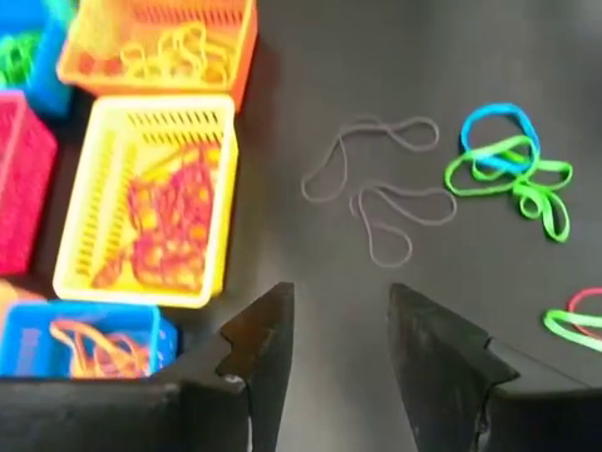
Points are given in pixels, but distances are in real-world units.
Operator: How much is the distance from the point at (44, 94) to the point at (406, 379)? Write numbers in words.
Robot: Thirty-eight centimetres.
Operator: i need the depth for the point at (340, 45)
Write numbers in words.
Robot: Thirty-seven centimetres.
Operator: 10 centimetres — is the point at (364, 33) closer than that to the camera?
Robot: No.
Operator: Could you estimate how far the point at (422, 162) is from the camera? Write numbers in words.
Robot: Thirty-three centimetres.
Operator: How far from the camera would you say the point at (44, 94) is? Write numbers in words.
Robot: Thirty-five centimetres.
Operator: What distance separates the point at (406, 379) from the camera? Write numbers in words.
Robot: Nine centimetres.
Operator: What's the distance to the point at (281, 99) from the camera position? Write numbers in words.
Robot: Thirty-six centimetres.
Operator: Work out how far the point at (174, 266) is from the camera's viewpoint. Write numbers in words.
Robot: Thirty-three centimetres.
